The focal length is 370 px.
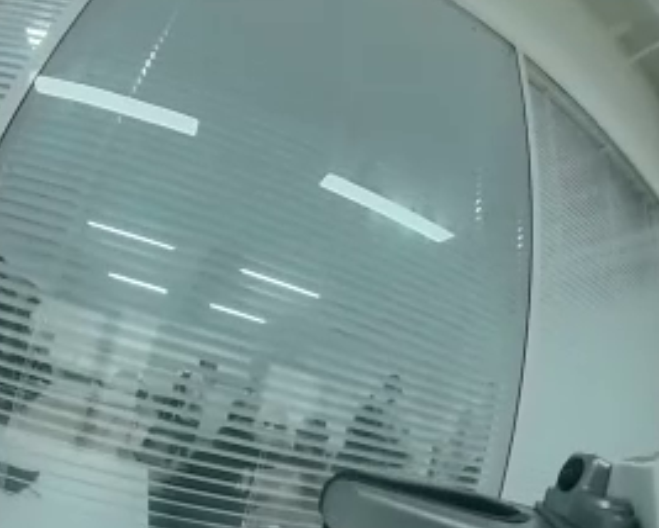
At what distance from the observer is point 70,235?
0.456m

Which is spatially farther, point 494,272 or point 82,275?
point 494,272

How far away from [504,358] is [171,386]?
66.7 cm

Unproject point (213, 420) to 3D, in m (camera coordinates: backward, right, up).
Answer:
(-0.473, -0.160, -0.219)

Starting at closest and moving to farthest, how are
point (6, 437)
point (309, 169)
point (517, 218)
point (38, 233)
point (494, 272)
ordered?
point (6, 437) < point (38, 233) < point (309, 169) < point (494, 272) < point (517, 218)

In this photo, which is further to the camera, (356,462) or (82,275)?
(356,462)

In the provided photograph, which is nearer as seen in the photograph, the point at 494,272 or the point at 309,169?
the point at 309,169

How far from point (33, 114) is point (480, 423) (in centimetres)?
96.7

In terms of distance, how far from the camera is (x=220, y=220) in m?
0.566

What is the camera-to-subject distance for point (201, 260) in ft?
1.753

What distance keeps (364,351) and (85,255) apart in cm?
46.0

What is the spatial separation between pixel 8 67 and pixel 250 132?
430 mm

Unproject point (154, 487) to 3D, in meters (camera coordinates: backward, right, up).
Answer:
(-0.407, -0.234, -0.302)

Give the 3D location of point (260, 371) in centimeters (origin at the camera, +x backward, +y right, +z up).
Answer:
(-52.6, -9.9, -15.7)

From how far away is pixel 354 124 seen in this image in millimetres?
748

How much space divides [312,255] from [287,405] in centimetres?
24.6

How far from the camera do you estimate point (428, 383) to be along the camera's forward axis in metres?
0.657

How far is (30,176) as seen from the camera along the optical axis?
17.71 inches

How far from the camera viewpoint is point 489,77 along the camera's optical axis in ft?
3.453

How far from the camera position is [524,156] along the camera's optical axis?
1.004 meters

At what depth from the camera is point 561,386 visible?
85.3 cm

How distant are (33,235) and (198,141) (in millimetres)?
297

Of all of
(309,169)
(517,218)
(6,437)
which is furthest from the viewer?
(517,218)
